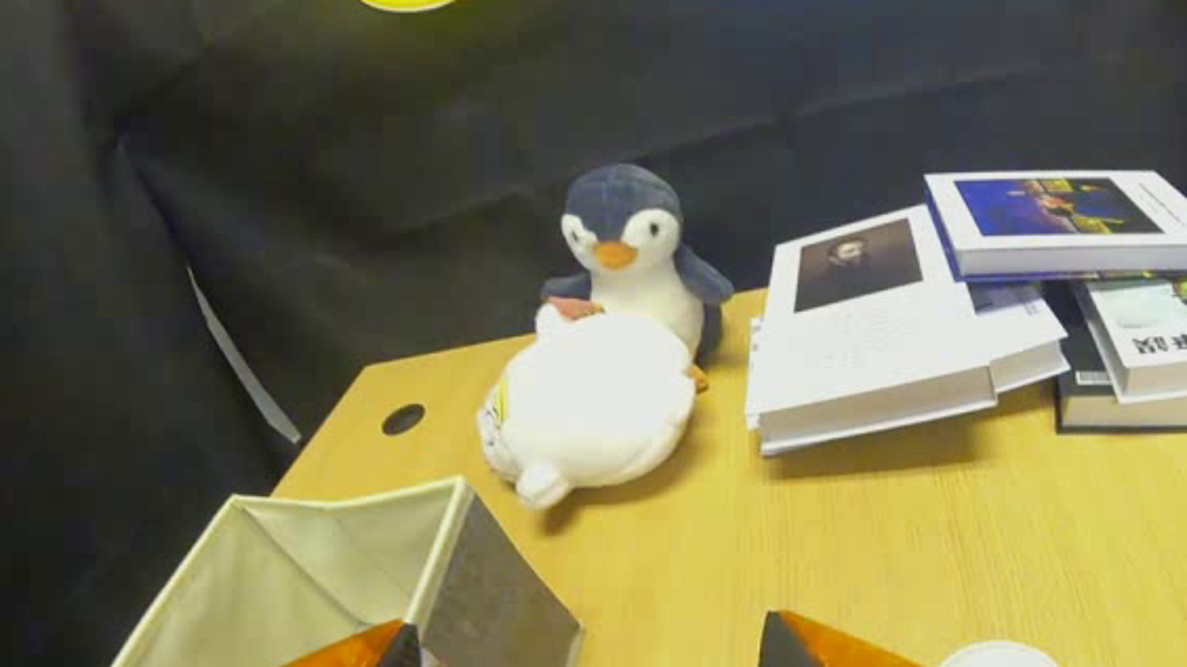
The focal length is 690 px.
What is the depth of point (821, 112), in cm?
68.3
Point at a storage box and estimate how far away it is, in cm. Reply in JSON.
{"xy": [302, 569], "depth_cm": 43.9}
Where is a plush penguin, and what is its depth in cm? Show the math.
Position in the image: (647, 278)
Opposite edges: (563, 220), (733, 290)
Apparent size = √((733 - 563)² + (290 - 220)²) = 184 px
Physical size ≈ 16.1 cm
Depth = focal length × physical size / apparent size = 690 × 16.1 / 184 = 60.4 cm
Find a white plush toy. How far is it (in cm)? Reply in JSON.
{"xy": [581, 415], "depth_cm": 50.2}
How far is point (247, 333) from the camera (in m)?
1.05
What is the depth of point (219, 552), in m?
0.39
